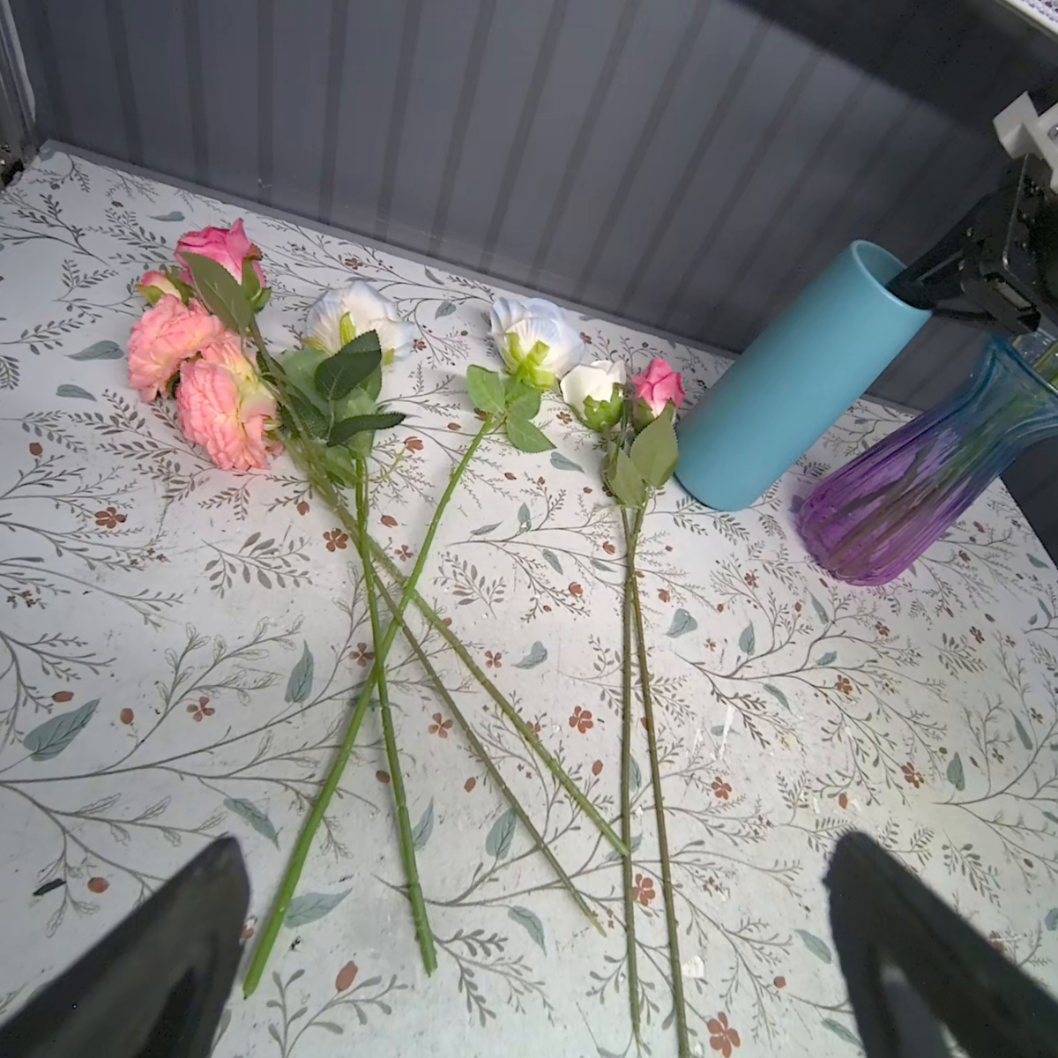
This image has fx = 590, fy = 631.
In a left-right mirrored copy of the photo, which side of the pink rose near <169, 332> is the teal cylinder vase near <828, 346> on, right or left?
left
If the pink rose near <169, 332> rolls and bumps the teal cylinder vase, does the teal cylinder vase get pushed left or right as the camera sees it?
right
